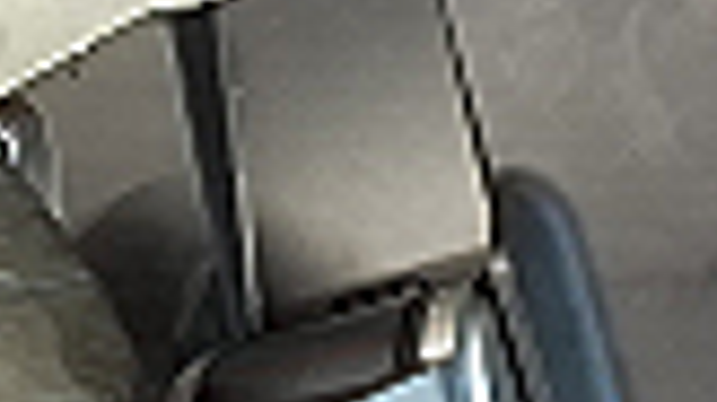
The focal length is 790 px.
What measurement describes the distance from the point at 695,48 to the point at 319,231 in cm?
25.5

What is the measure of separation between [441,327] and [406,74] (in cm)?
20.5

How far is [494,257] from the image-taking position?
384mm

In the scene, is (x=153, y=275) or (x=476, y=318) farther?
(x=153, y=275)

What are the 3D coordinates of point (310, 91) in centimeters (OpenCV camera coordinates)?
(-3.1, -7.4, 54.1)

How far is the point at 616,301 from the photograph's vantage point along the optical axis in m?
0.379

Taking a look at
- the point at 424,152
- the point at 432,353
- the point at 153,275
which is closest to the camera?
the point at 432,353

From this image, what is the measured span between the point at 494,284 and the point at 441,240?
0.098 meters

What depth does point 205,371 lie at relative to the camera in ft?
1.343

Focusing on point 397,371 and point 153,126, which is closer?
point 397,371

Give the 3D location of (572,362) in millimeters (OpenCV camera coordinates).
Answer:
(104, 78, 372)

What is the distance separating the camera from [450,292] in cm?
37.3

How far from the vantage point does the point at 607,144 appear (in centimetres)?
39.3

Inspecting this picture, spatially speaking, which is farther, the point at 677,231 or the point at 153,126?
the point at 153,126

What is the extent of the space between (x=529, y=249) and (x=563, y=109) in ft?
0.258

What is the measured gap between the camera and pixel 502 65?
42.5cm

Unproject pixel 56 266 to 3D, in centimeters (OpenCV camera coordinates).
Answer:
(-13.8, 3.1, 37.8)

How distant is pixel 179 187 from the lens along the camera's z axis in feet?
1.745

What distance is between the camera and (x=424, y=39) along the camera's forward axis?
50.1 cm

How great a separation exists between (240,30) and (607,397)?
0.365 meters

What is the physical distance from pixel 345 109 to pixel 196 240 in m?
0.129

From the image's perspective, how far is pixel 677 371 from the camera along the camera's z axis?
36.3 cm

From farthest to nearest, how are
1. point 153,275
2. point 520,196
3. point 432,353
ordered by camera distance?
point 153,275 → point 520,196 → point 432,353
